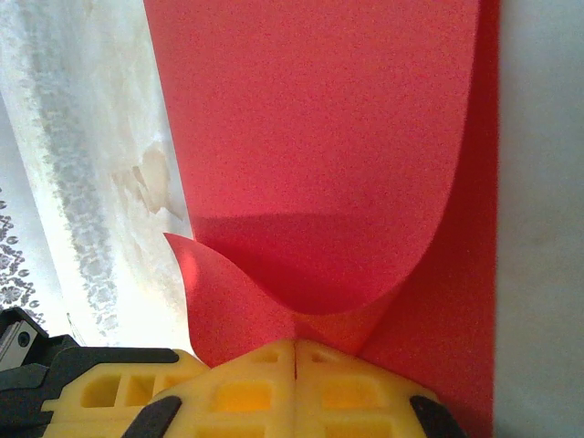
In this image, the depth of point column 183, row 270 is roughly fourteen centimetres.
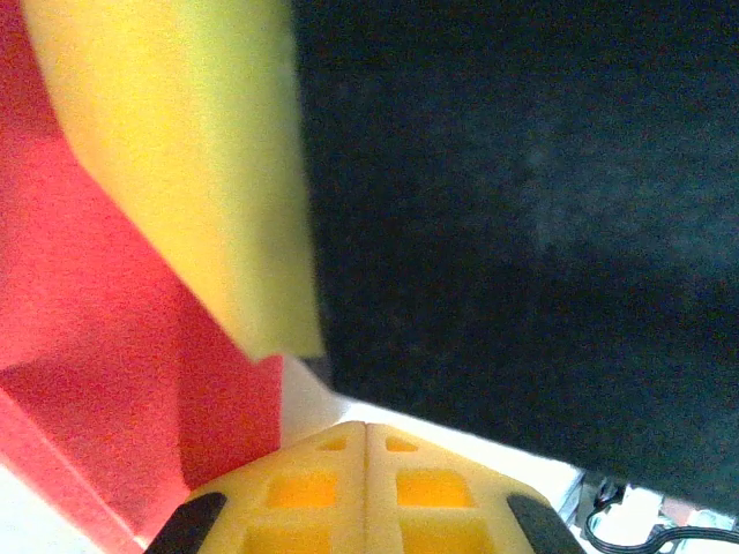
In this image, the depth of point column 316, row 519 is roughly six centimetres.
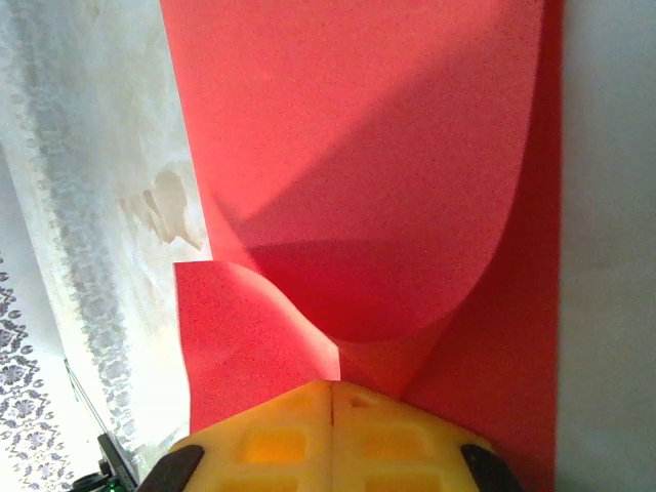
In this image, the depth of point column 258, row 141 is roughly nine centimetres.
